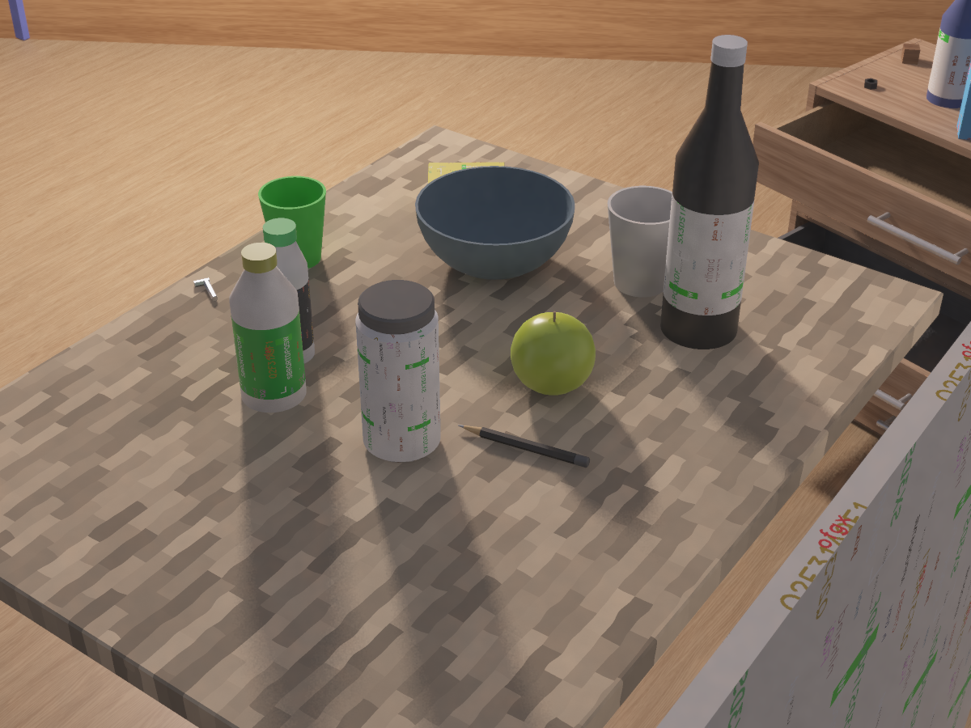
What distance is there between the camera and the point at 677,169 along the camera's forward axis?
129.3 centimetres

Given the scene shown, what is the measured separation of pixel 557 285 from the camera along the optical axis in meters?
1.469

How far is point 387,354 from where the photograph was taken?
1163 mm

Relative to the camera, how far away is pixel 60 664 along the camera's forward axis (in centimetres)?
200.4

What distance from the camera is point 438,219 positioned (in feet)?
4.974

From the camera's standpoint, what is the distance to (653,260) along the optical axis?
55.87 inches

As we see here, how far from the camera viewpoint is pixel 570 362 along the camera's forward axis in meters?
1.274

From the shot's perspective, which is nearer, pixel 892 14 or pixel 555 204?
pixel 555 204

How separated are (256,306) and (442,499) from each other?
0.233m

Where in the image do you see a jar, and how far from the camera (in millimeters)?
(399,370), 1172 millimeters

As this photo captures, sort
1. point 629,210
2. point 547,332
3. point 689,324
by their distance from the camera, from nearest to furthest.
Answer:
point 547,332, point 689,324, point 629,210

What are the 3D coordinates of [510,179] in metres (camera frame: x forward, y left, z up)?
(1.537, -0.028, 0.200)

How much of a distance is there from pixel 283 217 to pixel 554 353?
1.143 feet

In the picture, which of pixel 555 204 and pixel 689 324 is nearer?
pixel 689 324

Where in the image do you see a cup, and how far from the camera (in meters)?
(639,239), 1.402 meters

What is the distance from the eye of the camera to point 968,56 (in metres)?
2.124

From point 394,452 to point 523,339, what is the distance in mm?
162

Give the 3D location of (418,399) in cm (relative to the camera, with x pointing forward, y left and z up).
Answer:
(119.6, 5.6, -3.0)

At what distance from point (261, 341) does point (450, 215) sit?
0.352 metres
